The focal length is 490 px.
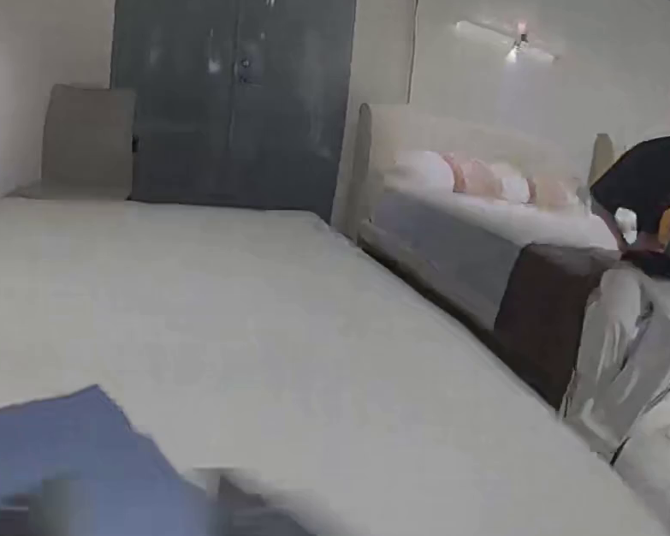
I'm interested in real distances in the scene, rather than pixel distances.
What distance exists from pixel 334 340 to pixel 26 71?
2.49m

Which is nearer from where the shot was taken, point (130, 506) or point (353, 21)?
point (130, 506)

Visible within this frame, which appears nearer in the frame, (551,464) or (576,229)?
(551,464)

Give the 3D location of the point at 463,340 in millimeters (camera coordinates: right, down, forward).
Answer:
(206, 110, 764)

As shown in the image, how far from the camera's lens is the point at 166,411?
1.423 ft

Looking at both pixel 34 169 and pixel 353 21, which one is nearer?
pixel 34 169

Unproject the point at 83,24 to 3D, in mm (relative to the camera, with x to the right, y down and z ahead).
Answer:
(-1279, -1370, 2193)

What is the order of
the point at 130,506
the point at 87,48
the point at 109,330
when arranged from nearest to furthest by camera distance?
the point at 130,506 → the point at 109,330 → the point at 87,48

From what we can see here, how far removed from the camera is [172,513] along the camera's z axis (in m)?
0.31

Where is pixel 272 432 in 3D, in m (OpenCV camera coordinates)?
(-0.053, 0.157, 0.449)

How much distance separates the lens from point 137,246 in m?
0.88

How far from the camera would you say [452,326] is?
80.7 cm

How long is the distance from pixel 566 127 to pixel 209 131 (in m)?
2.88

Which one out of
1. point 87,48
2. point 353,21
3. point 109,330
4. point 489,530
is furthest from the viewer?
point 353,21

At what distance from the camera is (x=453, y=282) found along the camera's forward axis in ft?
7.09

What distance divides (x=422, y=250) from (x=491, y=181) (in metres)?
0.79

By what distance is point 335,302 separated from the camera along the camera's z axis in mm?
801

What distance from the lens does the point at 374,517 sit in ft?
1.23

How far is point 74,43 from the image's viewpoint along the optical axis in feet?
7.24

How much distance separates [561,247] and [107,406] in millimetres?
1800

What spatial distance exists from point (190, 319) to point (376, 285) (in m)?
0.41

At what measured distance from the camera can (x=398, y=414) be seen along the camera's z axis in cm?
52.9

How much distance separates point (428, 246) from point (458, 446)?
1.94m
